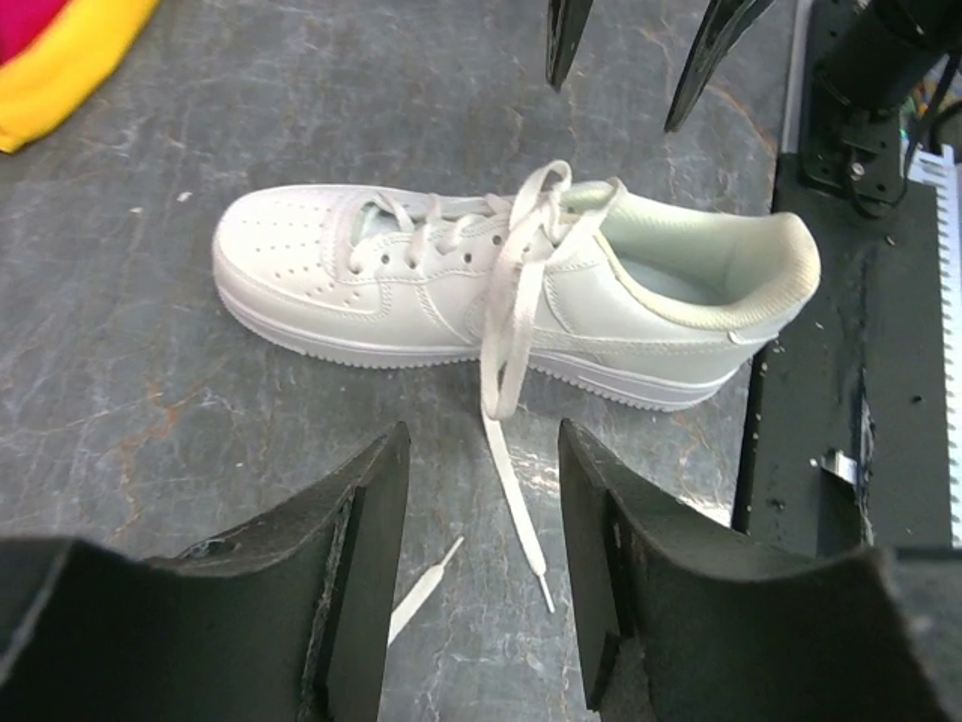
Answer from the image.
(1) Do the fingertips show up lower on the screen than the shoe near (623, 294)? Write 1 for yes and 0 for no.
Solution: 1.
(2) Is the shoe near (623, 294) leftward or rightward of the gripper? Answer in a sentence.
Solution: Relative to the end effector, the shoe near (623, 294) falls on the right.
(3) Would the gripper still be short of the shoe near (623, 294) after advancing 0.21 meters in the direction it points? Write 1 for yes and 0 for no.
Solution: 0
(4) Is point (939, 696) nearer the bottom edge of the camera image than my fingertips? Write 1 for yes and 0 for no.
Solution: 1.
